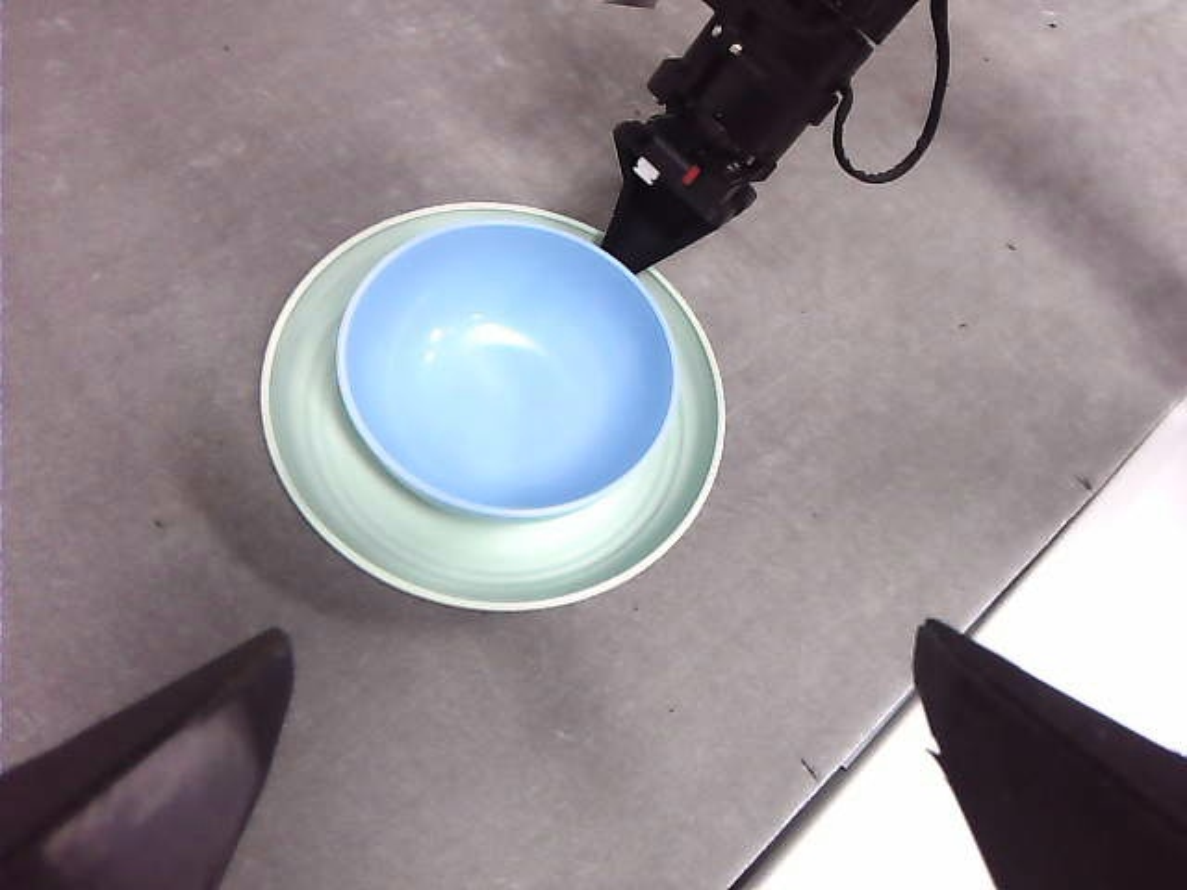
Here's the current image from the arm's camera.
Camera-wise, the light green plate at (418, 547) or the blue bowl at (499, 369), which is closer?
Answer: the light green plate
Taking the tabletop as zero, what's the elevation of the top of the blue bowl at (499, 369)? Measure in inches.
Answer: around 2.1 inches
